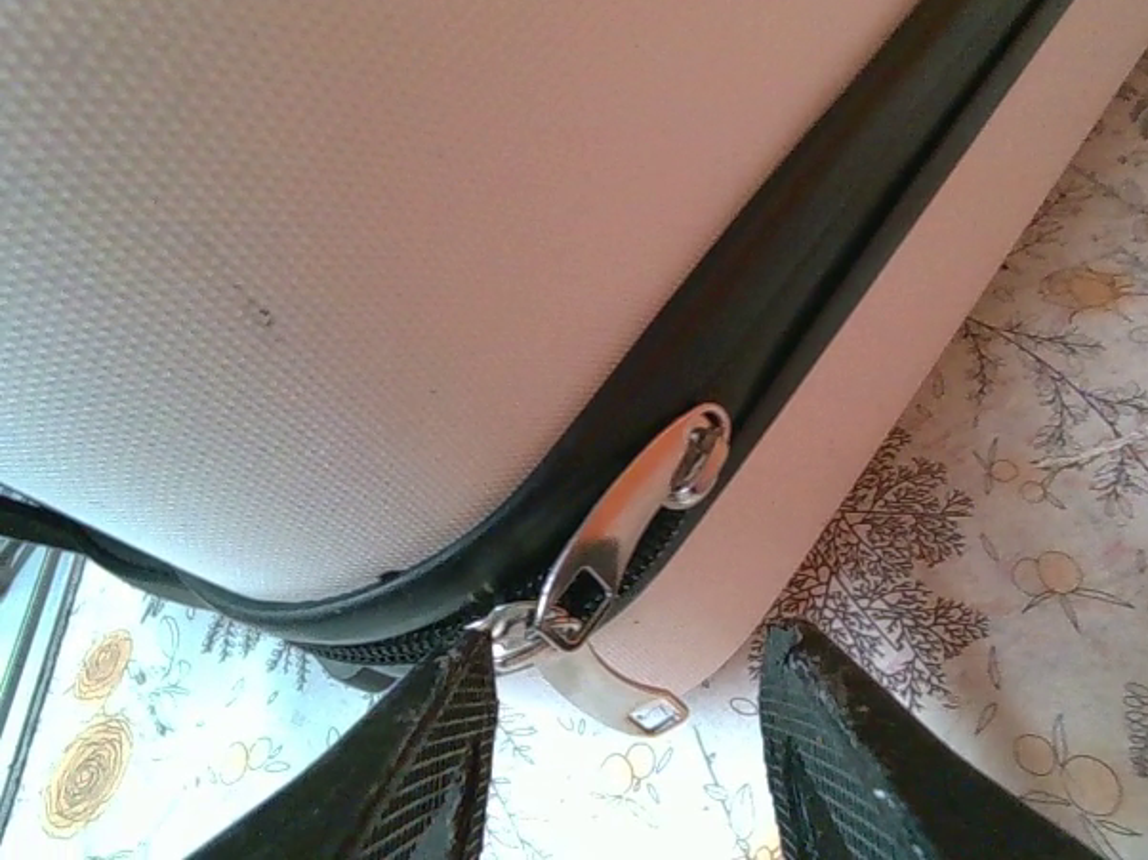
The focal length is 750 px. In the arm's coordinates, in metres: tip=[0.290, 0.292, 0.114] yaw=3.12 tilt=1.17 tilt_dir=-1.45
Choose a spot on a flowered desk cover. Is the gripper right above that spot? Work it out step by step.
Flowered desk cover: at (1019, 563)
Spot straight below the gripper: (772, 811)
Error right in the picture: about 0.069 m
Error up in the picture: about 0.050 m
Picture right, in the arm's axes = (cos(yaw), sin(yaw)) = (cos(3.12), sin(3.12)) = (-1.000, 0.022)
Picture up, in the arm's axes = (-sin(yaw), cos(yaw)) = (-0.022, -1.000)
Move = error right * picture right + error up * picture up = 0.069 * (-1.000, 0.022) + 0.050 * (-0.022, -1.000) = (-0.070, -0.048) m
New position = tip + move = (0.290, 0.292) + (-0.070, -0.048) = (0.220, 0.244) m
Length of the move = sqrt((-0.070)^2 + (-0.048)^2) = 0.085 m
Lined up (within 0.02 m)? 0.085 >= 0.02, so no
